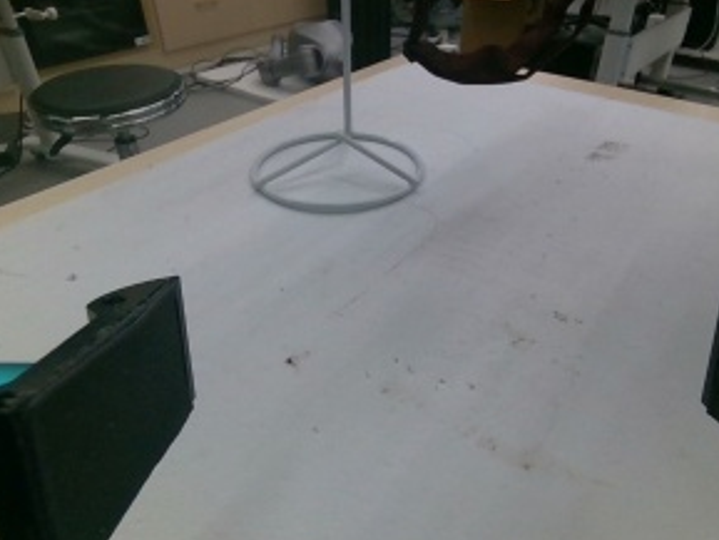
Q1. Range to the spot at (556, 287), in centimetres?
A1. 31.1 centimetres

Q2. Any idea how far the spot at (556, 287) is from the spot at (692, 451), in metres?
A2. 0.116 metres

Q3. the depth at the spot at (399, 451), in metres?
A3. 0.226 metres

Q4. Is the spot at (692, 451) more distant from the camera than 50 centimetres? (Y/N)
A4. N

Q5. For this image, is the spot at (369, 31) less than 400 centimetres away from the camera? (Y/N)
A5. Y

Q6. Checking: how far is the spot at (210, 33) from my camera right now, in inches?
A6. 109.3 inches

